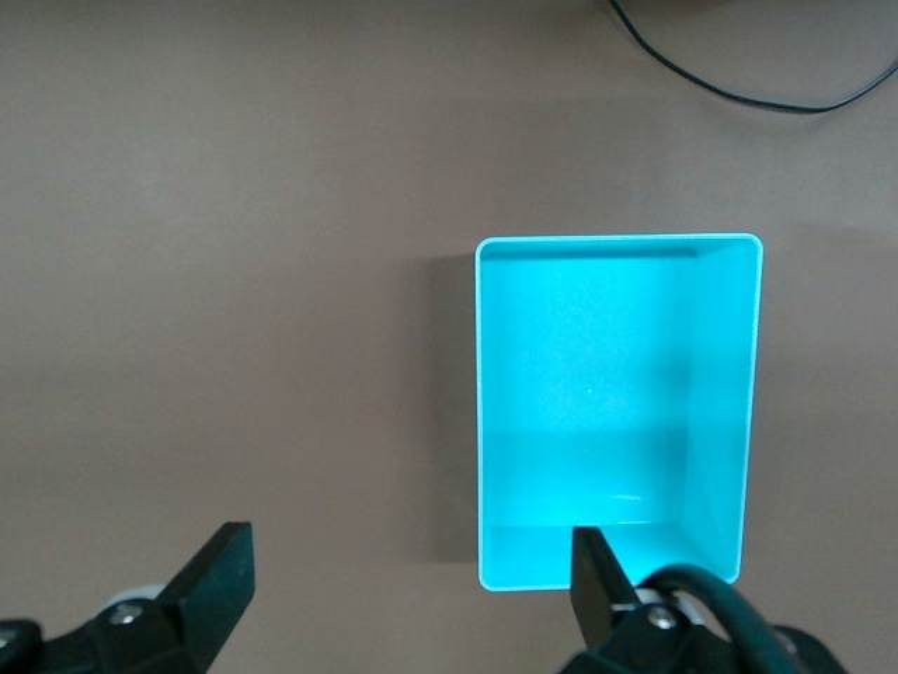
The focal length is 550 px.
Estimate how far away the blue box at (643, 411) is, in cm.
51.4
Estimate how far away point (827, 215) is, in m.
0.545
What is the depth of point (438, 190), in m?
0.540
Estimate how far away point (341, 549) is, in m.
0.597
